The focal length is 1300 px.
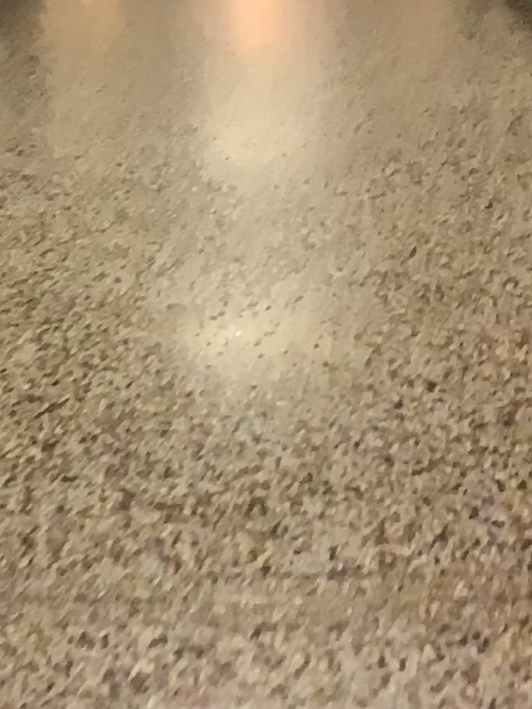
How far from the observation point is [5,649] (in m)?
2.16

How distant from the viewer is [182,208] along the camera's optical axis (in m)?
3.92

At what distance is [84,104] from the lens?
193 inches

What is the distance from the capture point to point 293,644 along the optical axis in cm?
218

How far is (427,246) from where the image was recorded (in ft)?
11.9

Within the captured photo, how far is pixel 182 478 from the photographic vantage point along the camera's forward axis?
263cm

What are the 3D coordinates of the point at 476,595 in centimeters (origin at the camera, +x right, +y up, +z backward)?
(36, -41, -229)

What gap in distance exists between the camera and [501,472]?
2633mm

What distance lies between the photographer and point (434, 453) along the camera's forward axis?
2694mm

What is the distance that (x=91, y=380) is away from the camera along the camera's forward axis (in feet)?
9.77
